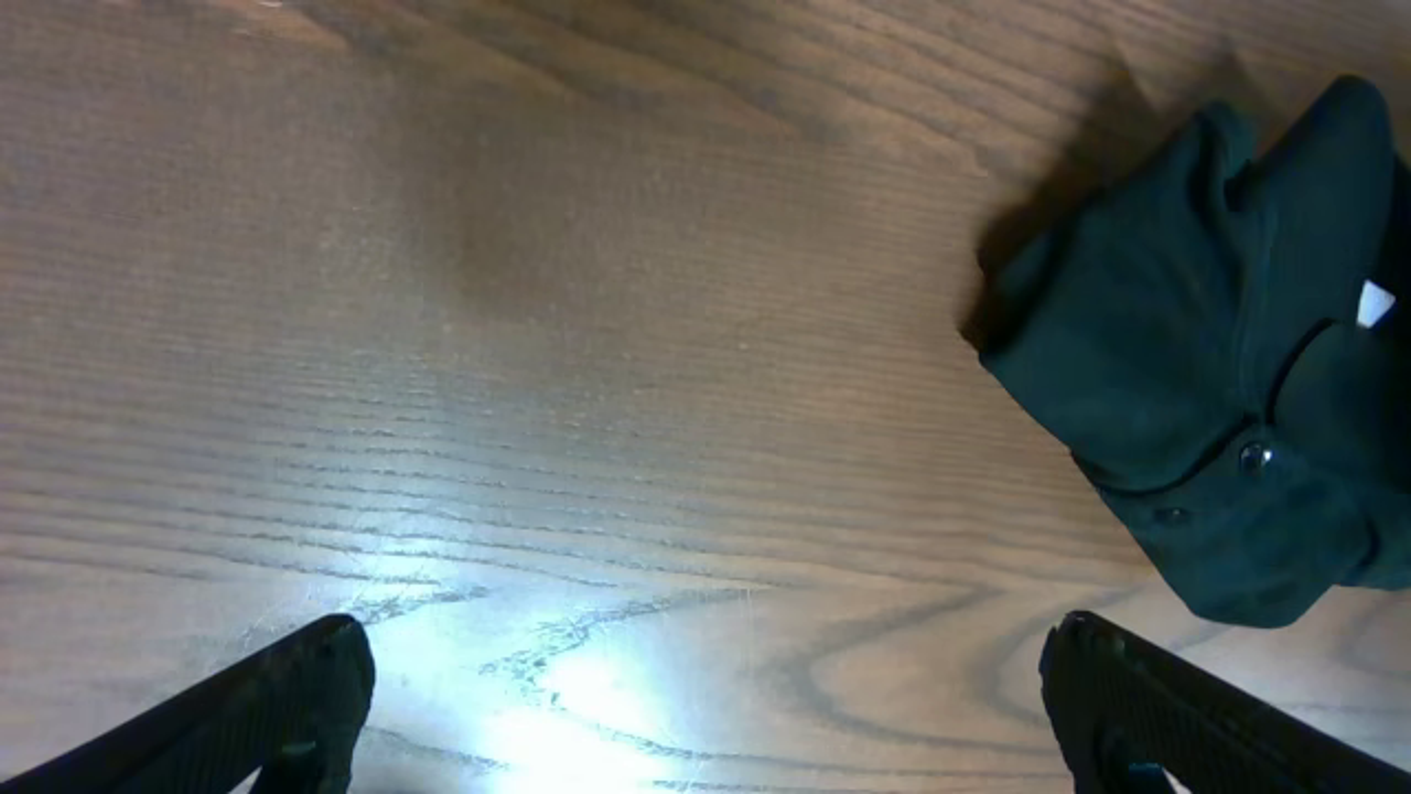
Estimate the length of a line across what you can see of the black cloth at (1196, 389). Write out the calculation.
True size ≈ 21.3 cm
Opposite edges: (1196, 117), (1196, 612)
Apparent size = 612 - 117 = 495 px
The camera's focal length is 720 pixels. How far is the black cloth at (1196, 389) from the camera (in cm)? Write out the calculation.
Distance = focal length · true size / apparent size = 720 · 21.3 / 495 = 31.0 cm
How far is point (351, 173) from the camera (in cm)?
23.6
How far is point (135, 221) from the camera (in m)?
0.221
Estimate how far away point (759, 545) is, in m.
0.293
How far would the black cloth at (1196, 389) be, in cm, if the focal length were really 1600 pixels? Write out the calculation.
Distance = focal length · true size / apparent size = 1600 · 21.3 / 495 = 68.8 cm
